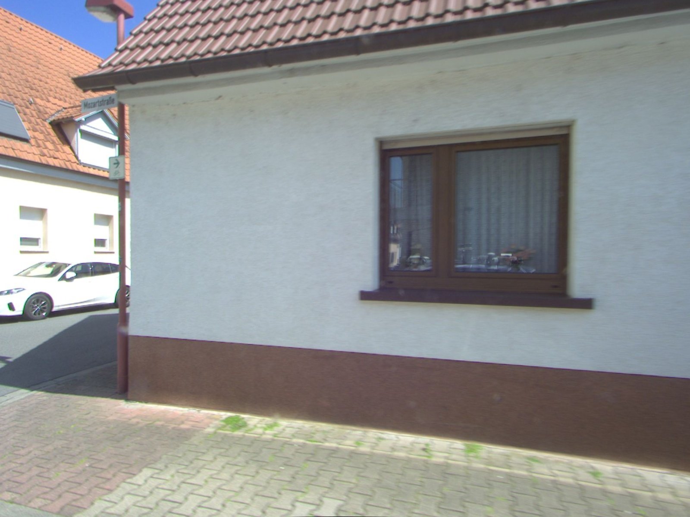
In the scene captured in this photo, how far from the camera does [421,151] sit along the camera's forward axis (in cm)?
382

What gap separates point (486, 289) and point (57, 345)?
7.26 metres

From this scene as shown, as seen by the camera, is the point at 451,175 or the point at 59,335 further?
the point at 59,335

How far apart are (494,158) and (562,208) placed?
28.5 inches

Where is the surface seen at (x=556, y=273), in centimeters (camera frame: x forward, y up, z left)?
(374, -13, -186)

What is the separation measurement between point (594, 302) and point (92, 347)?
24.2 feet

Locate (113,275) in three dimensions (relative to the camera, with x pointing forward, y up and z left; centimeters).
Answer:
(1254, -49, 690)

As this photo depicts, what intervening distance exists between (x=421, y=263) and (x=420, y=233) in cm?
36

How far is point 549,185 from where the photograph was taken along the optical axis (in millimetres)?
3745

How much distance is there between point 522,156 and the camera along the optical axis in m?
3.82

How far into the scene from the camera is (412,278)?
3.80 m

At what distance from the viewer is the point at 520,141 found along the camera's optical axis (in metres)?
3.56

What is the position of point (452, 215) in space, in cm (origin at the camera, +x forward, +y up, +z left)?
(373, 36, -94)

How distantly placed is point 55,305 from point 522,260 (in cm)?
1158

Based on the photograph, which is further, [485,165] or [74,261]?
[74,261]

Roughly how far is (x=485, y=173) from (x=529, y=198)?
1.46 ft

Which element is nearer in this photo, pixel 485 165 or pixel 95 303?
pixel 485 165

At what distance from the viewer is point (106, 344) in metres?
7.39

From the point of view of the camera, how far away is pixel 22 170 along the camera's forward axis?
12429mm

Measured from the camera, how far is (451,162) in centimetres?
369

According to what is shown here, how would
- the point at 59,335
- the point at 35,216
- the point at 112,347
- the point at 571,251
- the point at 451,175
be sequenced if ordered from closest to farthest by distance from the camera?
the point at 571,251, the point at 451,175, the point at 112,347, the point at 59,335, the point at 35,216

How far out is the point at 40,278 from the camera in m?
10.7

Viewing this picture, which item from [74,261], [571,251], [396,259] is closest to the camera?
[571,251]
